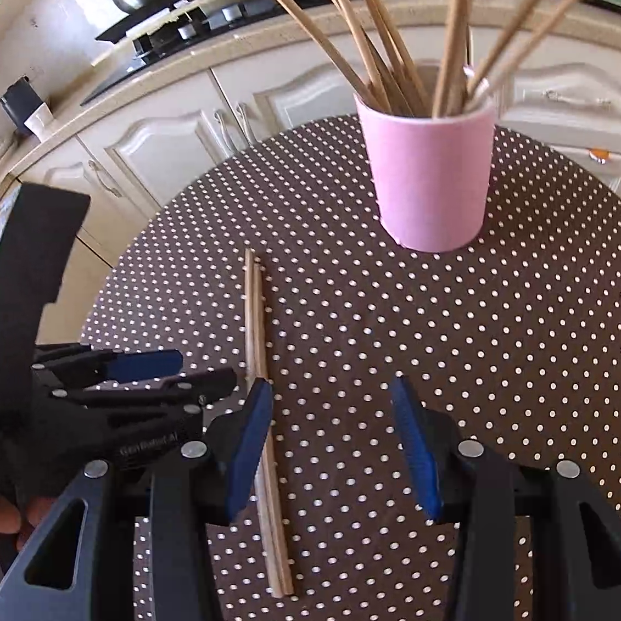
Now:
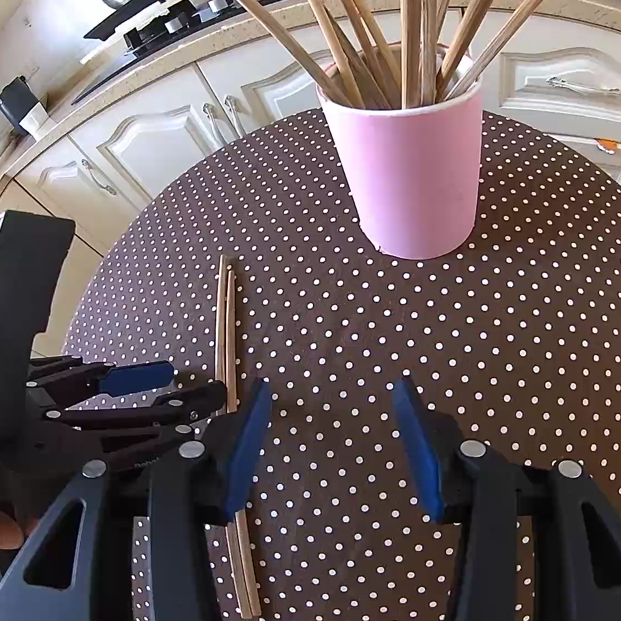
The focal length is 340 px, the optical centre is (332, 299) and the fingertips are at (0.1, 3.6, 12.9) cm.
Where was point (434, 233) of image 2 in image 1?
[450, 229]
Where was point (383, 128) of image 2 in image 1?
[412, 134]
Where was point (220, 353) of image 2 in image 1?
[251, 337]
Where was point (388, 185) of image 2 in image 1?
[412, 186]
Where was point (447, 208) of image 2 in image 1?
[463, 208]
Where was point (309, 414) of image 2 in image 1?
[331, 398]
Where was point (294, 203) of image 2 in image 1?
[318, 202]
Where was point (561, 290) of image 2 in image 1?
[561, 286]
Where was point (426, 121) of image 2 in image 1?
[451, 129]
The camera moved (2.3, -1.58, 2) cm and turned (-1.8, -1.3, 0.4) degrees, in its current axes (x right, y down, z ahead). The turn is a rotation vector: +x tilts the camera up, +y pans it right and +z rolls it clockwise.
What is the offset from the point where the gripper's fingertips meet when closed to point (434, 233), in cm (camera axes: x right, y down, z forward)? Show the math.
In image 1: (450, 229)
Lens distortion: too large to triangulate
Depth: about 18.7 cm
Right of the camera: about 5.9 cm
Down from the camera: about -3.8 cm
From the fingertips = (right, down, depth) - fingertips = (5.9, -3.8, 18.7) - (0.1, 3.6, 12.9) = (5.8, -7.4, 5.8) cm
Between the fingers? no
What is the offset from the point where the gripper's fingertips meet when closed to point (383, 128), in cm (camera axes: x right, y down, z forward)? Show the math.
In image 1: (412, 134)
Lens distortion: too large to triangulate
Depth: about 12.5 cm
Right of the camera: about 2.1 cm
Down from the camera: about -7.0 cm
From the fingertips = (right, down, depth) - fingertips = (2.1, -7.0, 12.5) - (0.1, 3.6, 12.9) = (2.0, -10.6, -0.4) cm
Between the fingers? no
